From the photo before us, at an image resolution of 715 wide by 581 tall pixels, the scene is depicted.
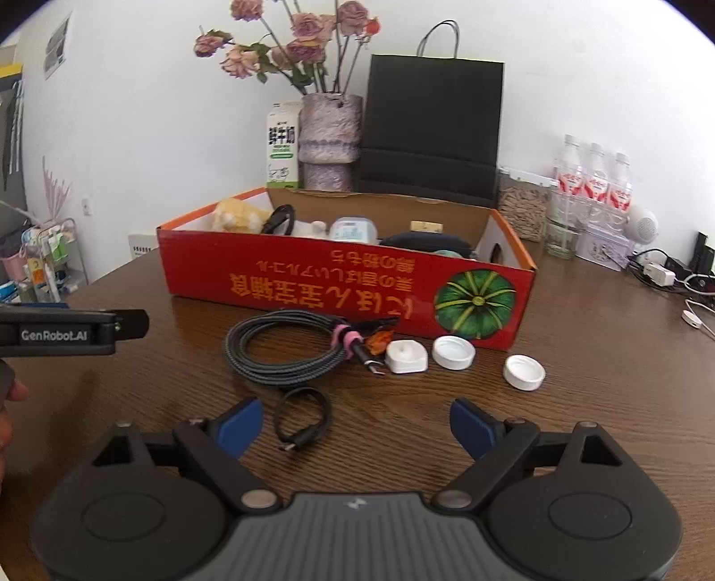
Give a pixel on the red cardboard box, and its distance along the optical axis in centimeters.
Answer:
(312, 281), 25.5 centimeters

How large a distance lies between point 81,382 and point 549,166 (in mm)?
810

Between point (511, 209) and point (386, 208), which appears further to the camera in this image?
point (511, 209)

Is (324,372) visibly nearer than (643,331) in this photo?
Yes

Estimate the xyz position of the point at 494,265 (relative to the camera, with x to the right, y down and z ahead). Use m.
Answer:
(0.094, -0.040, 0.213)

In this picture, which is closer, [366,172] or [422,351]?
[422,351]

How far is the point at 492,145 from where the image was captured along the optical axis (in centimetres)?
48.9

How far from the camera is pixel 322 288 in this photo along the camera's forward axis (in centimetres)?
25.7

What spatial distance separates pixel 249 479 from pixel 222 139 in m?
0.96

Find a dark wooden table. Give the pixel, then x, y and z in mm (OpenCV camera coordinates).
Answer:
(603, 357), at (227, 32, 246)

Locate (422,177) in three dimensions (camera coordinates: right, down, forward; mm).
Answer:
(119, -270, 568)

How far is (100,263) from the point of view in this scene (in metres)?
1.24

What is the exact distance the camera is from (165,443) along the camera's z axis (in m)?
0.08

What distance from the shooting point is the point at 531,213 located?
20.94 inches

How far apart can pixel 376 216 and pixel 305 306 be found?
0.753 feet

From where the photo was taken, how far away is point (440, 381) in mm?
219

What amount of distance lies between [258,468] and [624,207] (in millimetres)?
757

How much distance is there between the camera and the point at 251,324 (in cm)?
24.8

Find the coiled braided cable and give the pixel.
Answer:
(285, 352)

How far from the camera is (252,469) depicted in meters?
0.15
